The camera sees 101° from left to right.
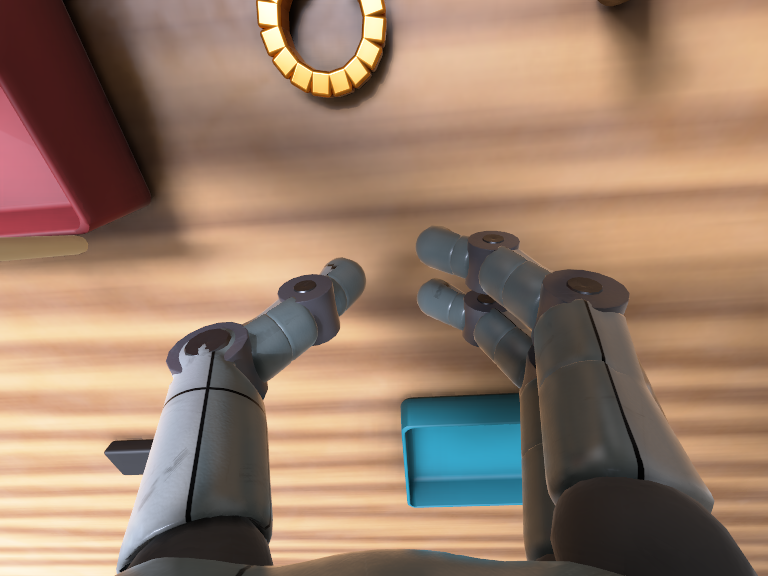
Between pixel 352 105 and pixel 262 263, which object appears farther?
pixel 262 263

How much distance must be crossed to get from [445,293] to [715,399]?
287mm

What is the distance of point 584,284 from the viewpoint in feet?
0.24

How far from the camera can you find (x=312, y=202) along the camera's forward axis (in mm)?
174

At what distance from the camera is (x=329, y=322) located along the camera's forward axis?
0.351 ft

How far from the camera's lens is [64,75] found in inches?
5.06

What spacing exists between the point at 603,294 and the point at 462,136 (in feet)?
0.38

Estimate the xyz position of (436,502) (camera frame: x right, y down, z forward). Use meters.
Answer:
(0.048, 0.198, 0.291)

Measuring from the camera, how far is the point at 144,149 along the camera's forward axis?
0.527 feet

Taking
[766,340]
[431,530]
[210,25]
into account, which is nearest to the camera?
[210,25]

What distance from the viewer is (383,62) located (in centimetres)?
14.1

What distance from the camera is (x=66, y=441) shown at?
0.29 metres

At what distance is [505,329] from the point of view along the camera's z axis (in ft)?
0.33

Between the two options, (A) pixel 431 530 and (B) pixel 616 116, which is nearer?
(B) pixel 616 116

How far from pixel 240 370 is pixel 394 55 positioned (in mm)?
143

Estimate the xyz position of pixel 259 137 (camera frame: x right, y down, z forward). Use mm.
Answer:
(-62, -75, 157)

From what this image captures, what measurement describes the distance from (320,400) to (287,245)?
0.448 ft

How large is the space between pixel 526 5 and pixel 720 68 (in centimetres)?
9.3

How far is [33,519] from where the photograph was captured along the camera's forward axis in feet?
1.22

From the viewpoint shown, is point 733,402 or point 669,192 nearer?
point 669,192

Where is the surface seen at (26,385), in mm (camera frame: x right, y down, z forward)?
(-286, 78, 253)

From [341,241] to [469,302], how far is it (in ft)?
0.32

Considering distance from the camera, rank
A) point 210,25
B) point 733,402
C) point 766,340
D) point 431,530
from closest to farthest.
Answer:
point 210,25 → point 766,340 → point 733,402 → point 431,530
